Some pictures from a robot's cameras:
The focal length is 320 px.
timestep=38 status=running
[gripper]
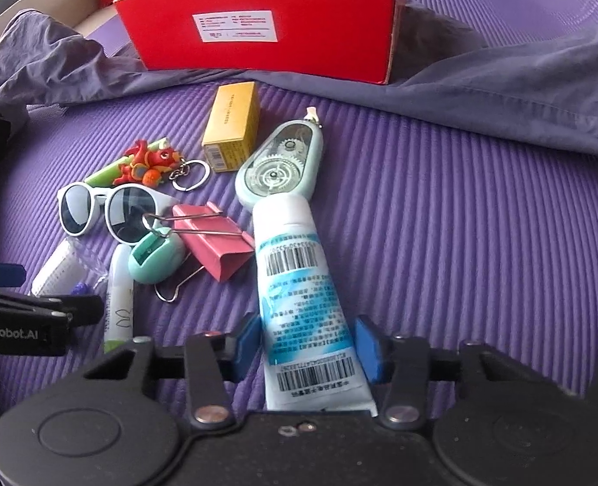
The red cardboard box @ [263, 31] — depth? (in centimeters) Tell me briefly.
Its depth is about 24.0 cm.
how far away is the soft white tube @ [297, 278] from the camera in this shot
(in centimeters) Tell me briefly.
Estimated at 13.6 cm.
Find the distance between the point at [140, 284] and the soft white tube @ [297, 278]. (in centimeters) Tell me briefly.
~11.8 cm
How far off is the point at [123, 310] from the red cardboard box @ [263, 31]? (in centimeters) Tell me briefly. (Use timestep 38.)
Close to 24.7 cm.
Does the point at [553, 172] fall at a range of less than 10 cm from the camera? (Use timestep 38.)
no
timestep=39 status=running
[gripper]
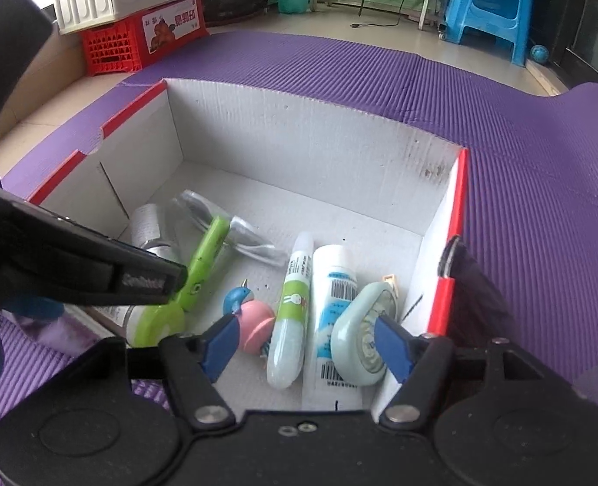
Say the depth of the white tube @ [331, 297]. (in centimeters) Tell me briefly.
Around 22.0 cm.
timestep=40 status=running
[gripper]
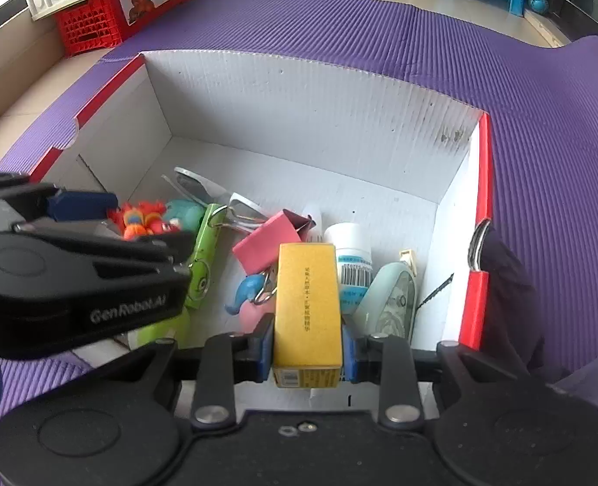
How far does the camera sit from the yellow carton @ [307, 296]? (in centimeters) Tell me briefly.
I'd estimate 13.7 cm.
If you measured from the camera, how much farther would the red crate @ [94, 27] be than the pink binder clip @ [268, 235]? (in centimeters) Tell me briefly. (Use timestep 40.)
Something like 33.8 cm.
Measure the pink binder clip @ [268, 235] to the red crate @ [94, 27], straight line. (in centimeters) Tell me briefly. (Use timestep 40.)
About 79.3 cm, straight-line.
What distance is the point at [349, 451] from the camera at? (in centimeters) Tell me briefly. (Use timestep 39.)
Roughly 4.7 cm from the viewpoint.
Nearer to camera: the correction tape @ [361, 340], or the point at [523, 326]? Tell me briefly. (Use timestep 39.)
It looks like the correction tape @ [361, 340] is nearer.
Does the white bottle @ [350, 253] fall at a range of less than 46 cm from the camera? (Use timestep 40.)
yes
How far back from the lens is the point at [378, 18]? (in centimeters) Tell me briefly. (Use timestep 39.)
109.8 cm from the camera.
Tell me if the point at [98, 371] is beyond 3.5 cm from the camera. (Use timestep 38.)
yes
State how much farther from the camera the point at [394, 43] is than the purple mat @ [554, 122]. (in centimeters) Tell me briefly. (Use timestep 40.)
Depth difference is 10.8 cm.
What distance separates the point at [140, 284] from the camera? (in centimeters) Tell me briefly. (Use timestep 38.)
The depth is 19.3 cm.
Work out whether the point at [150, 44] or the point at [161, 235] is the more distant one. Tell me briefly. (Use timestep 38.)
The point at [150, 44] is deeper.
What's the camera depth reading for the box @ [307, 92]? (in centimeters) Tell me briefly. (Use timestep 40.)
It's 21.6 cm away.
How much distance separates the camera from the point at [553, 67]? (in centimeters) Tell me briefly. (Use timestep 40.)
48.9 cm from the camera.
